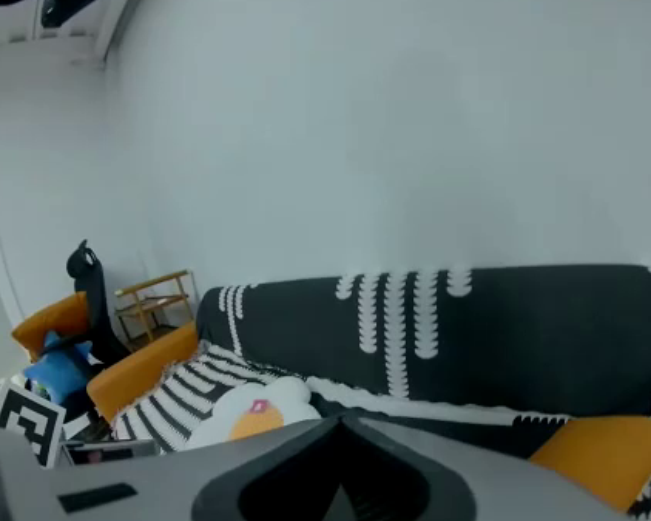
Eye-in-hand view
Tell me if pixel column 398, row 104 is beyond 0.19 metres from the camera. yes
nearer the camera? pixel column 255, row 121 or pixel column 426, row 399 Pixel column 426, row 399 is nearer.
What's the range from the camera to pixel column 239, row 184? I'd say 0.725 metres.
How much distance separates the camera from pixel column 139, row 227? I'd say 1.377 metres.
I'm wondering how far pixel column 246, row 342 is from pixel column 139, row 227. That's roughly 1.249 metres.
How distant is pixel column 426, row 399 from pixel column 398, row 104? approx 0.606 metres
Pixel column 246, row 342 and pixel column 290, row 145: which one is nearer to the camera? Closer: pixel column 290, row 145
